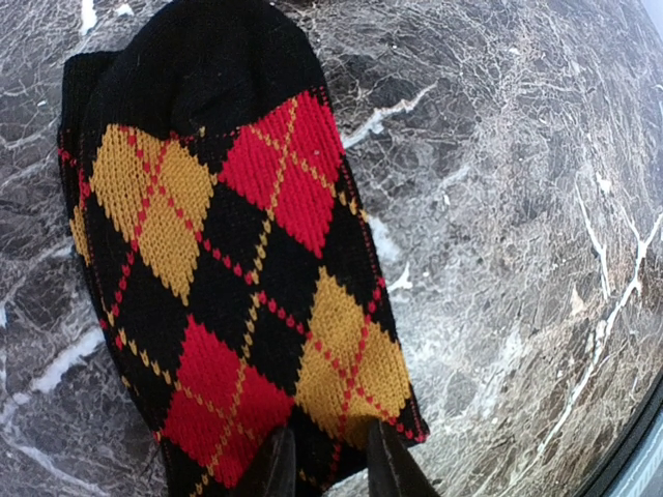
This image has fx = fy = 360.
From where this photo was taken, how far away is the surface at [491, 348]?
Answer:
126 mm.
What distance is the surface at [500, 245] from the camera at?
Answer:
131 mm.
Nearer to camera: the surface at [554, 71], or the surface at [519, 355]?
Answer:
The surface at [519, 355].
